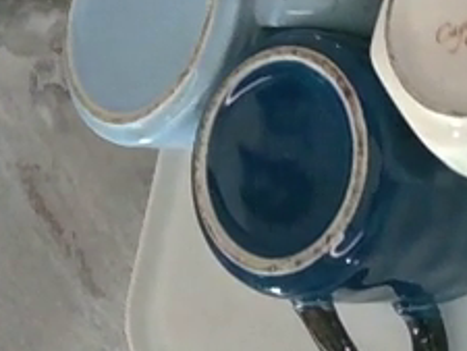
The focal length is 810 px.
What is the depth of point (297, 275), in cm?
23.5
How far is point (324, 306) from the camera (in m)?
0.243
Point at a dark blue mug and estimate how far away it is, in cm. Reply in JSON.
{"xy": [335, 173], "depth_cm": 23.3}
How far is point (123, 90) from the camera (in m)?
0.306
